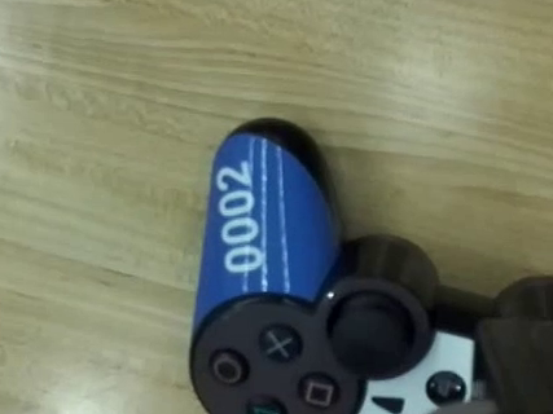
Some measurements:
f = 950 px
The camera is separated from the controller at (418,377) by 247 mm.
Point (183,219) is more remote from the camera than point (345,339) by 56 mm.
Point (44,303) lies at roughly 313 mm from the camera.
